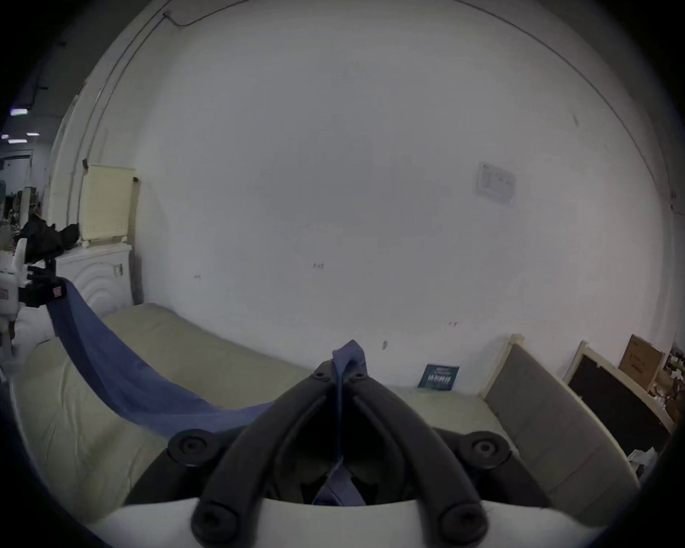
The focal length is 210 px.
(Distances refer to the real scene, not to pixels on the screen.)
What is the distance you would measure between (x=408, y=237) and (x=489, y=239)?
36.3 centimetres

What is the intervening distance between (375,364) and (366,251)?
497mm

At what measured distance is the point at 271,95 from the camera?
701 mm

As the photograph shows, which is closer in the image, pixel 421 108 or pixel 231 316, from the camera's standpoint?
pixel 421 108

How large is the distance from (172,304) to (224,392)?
755 millimetres

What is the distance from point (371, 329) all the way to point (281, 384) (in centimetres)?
43.0

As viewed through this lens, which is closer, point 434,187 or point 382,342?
point 434,187

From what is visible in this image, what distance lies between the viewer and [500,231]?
70.4 cm

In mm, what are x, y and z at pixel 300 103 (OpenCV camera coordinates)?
(-187, -749, 701)

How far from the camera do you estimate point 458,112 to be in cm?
63.2

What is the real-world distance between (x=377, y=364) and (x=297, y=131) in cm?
106.8

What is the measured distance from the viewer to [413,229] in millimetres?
753

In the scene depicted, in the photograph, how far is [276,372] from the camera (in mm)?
790

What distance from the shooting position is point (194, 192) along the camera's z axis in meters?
0.83

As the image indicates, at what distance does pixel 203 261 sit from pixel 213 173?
17.22 inches

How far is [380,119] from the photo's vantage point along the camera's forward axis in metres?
0.69

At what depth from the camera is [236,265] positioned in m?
0.86

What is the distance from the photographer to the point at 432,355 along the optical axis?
829mm

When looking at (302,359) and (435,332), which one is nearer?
(435,332)

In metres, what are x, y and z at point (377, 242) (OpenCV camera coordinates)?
(0.134, -0.121, 0.778)

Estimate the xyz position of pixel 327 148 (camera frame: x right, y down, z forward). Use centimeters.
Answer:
(-6.0, -50.1, 73.2)
